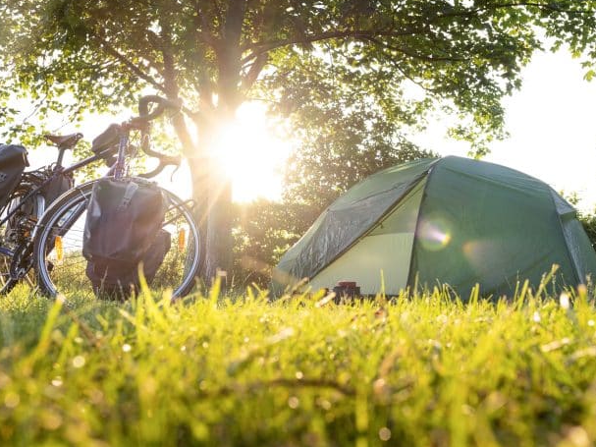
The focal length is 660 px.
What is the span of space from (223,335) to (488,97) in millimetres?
10464

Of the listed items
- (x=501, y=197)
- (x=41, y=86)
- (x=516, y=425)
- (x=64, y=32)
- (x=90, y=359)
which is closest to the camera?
(x=516, y=425)

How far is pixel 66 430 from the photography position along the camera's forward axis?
1.04 metres

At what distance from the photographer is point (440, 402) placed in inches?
48.8

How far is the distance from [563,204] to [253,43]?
245 inches

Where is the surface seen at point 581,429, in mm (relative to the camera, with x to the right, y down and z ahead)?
(435, 315, 1025)

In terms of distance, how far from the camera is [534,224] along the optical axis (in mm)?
7006

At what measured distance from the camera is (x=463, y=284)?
6.77 metres

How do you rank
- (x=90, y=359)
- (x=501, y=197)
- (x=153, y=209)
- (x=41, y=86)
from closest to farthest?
(x=90, y=359) → (x=153, y=209) → (x=501, y=197) → (x=41, y=86)

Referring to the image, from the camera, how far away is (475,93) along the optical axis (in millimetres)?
11216

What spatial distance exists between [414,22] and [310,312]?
354 inches

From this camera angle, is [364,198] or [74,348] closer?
[74,348]

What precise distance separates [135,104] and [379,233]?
823 centimetres

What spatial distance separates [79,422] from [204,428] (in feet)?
0.64

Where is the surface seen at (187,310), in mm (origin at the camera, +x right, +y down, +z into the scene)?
(-386, 302, 2352)

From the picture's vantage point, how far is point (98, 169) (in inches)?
604

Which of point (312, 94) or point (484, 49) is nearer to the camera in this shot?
point (484, 49)

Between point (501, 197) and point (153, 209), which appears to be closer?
point (153, 209)

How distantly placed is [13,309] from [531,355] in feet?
7.89

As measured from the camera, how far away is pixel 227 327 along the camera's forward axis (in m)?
2.00

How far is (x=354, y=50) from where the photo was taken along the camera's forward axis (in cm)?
1199

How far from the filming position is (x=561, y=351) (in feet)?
5.51

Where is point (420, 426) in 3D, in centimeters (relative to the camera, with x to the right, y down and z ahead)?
(21, 34, 115)
